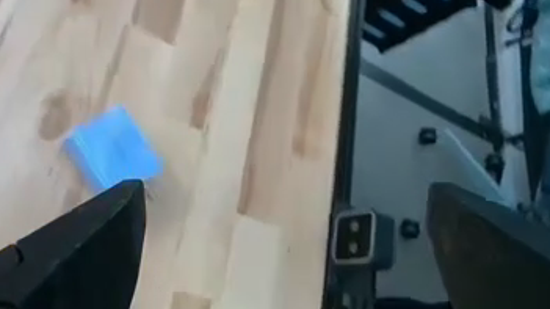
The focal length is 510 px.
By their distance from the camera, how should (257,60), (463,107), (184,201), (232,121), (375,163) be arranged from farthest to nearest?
1. (463,107)
2. (375,163)
3. (257,60)
4. (232,121)
5. (184,201)

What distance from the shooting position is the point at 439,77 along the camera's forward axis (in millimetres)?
2078

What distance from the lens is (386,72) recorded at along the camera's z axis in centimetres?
188.7

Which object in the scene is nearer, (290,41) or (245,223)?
(245,223)

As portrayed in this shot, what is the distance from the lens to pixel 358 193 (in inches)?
64.25

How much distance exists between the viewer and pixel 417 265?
66.09 inches

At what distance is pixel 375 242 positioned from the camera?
1.370 ft

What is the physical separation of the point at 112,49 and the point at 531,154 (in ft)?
6.613

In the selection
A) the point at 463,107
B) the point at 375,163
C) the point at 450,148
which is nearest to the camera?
the point at 375,163

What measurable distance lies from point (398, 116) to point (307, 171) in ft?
4.769

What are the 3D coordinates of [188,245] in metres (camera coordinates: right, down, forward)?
(-0.065, 0.068, 0.381)

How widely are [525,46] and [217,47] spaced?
2321mm

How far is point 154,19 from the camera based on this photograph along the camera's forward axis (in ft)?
1.366

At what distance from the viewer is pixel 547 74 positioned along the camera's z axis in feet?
7.238

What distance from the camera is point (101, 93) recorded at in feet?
1.221

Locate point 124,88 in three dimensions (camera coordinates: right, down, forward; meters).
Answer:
(-0.117, -0.051, 0.384)

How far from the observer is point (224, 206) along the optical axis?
0.408 m

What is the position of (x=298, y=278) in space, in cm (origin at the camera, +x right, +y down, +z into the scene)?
(1.8, 10.2, 43.0)

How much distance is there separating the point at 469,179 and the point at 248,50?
5.334 ft

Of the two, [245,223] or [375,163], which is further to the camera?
[375,163]

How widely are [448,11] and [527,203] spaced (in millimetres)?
1298

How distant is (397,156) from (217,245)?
1.473m

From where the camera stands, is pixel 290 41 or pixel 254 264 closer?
pixel 254 264
